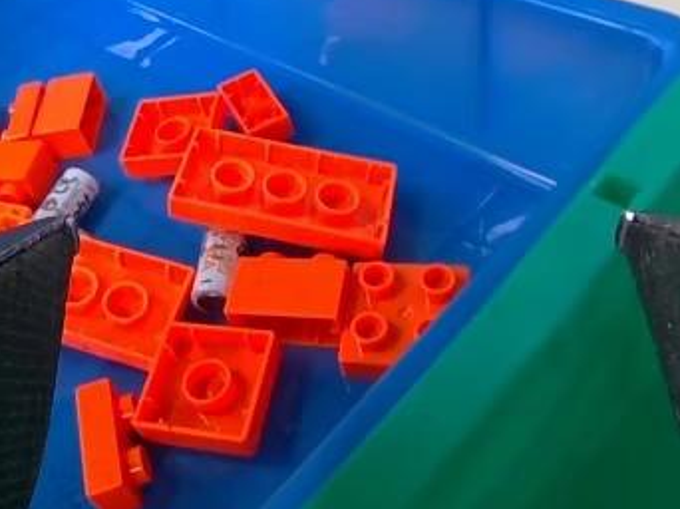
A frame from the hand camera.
Q: Relative to the battery at (223, 247), is the camera's pointing error a leftward one?
A: no
Q: Seen from the camera, does reaching the orange brick at (72, 108) from its left put the hand between the battery at (223, 247) and the orange brick at (72, 108)?
A: no
